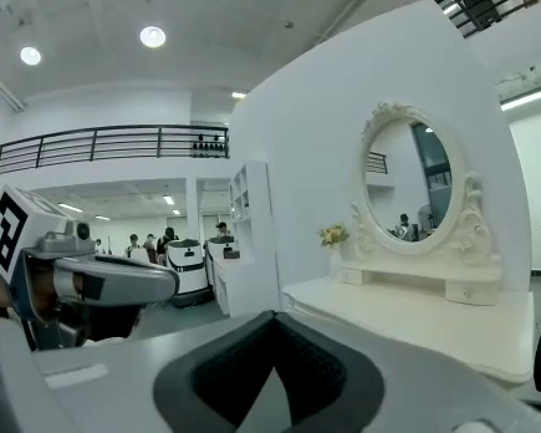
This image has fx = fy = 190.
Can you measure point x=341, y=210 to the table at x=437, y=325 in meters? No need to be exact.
around 0.8 metres

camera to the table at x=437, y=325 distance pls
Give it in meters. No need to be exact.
around 0.4 metres

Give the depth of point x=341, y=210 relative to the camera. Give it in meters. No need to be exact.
around 1.1 metres

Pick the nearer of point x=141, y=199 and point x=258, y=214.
point x=258, y=214

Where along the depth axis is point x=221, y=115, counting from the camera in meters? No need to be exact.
around 4.5 metres

